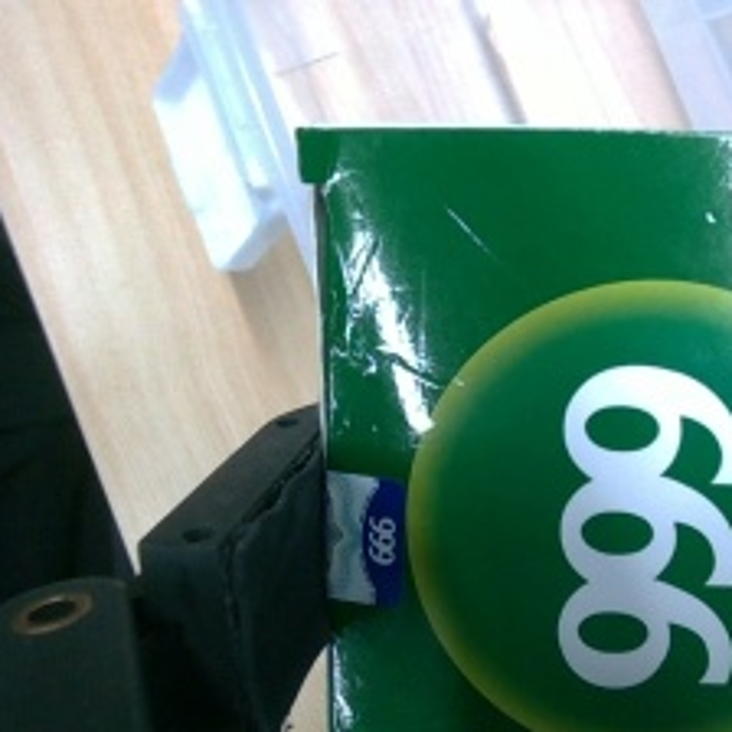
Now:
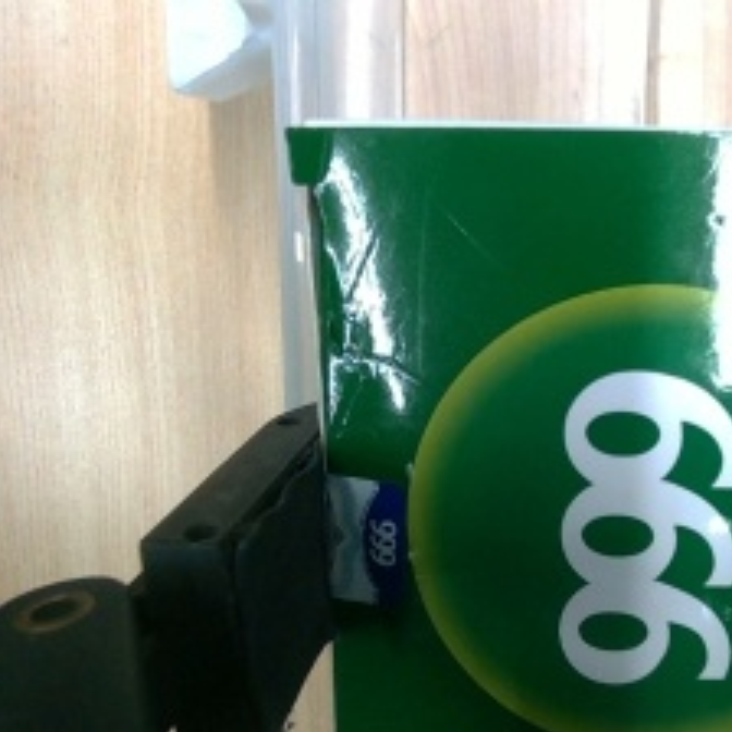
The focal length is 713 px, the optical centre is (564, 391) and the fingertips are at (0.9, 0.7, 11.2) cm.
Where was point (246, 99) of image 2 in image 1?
[268, 261]
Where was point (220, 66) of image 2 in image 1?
[250, 238]
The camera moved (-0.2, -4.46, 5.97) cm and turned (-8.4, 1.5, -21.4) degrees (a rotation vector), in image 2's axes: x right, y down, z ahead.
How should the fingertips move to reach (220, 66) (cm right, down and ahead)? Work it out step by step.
In image 1: (250, 238)
Lens distortion: small
Without the rotation = (250, 238) rotated by (8.4, -1.5, 21.4) degrees = (313, 7)
Parallax in x = 313 − 220 = 93 px
Pixels from centre = 313 − 564 = -251 px
Depth = (focal length × move right − pixels from centre × move ahead) ÷ parallax = (713 × (-0.2) − (-251) × 5.97) ÷ 93 = (-142.6 − (-1498.47)) ÷ 93 = 1355.87 ÷ 93 = 14.6 cm
Right of the camera = (x − centre x) × depth ÷ focal length = (220 − 564) × 14.6 ÷ 713 = -7.0 cm
Down from the camera = (y − centre y) × depth ÷ focal length = (66 − 391) × 14.6 ÷ 713 = -6.7 cm
Offset = (right, down, depth) − fingertips = (-7.0, -6.7, 14.6) − (0.9, 0.7, 11.2) = (-7.9, -7.4, 3.4) cm
Between the fingers? no
